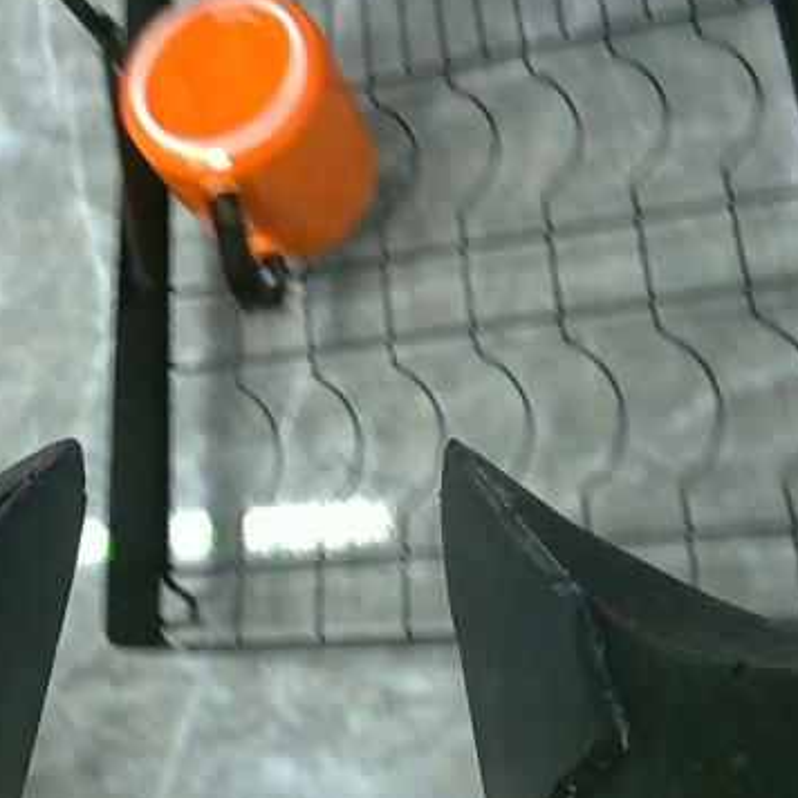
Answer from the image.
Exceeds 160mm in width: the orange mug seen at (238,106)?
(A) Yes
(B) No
B

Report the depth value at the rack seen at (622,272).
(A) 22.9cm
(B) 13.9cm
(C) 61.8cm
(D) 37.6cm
D

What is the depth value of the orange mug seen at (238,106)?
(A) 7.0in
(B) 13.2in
B

